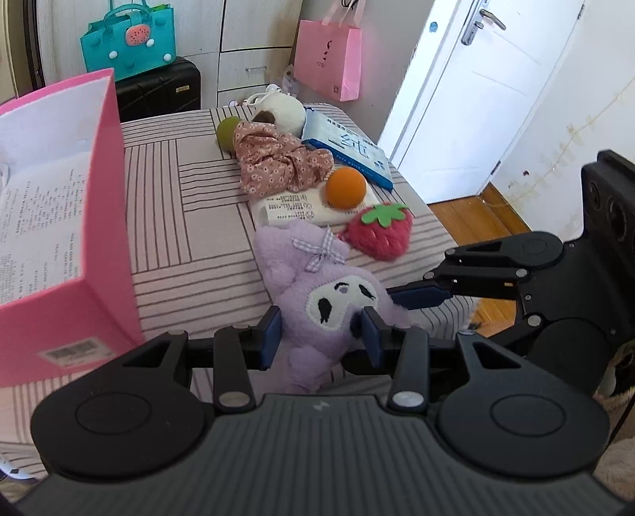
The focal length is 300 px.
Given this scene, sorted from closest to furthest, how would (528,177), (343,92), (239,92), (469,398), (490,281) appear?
(469,398)
(490,281)
(343,92)
(239,92)
(528,177)

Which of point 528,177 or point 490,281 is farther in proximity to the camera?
point 528,177

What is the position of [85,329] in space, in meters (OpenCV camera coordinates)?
(-0.130, 0.047, 0.121)

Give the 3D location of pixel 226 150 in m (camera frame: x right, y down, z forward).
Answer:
(-0.115, -0.116, 0.340)

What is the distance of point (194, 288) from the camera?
0.739 ft

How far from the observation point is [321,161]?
28.5cm

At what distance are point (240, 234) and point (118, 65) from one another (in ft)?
2.67

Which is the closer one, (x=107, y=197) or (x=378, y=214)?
(x=107, y=197)

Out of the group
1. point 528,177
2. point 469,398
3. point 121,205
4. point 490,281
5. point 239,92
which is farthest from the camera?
point 528,177

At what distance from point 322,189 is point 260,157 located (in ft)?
0.24

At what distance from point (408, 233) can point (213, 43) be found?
3.613 feet

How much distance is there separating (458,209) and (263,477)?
5.364 ft

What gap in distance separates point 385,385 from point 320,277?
11.3cm

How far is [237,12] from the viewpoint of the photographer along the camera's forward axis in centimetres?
83.5

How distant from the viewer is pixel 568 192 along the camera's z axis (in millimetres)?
1105

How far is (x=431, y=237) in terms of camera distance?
0.33 metres

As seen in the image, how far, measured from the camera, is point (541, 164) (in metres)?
1.21

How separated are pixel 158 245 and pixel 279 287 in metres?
0.14

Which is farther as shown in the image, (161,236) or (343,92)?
(343,92)

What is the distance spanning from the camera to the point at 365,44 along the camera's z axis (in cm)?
79.0

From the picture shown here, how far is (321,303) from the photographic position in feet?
0.52

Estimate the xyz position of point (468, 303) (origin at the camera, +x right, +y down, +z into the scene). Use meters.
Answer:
(0.159, 0.062, 0.284)

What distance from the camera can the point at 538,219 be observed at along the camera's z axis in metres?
1.32
